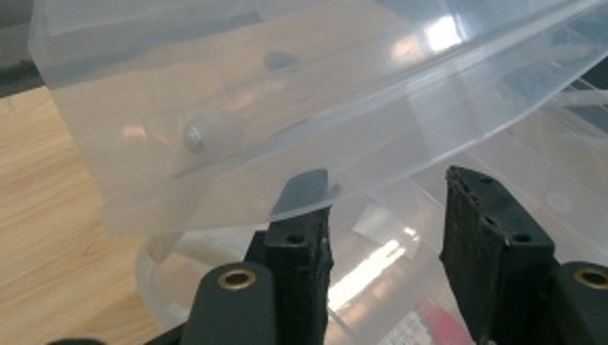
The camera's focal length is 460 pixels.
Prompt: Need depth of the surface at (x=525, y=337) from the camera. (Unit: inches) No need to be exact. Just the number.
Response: 3

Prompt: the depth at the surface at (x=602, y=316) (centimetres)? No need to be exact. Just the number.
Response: 6

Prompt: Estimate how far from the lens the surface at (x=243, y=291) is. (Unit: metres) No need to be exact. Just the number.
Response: 0.07

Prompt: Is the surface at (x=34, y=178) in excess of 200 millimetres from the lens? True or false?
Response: True

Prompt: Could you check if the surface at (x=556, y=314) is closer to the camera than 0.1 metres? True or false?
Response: True

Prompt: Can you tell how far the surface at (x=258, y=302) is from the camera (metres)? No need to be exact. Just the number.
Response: 0.07

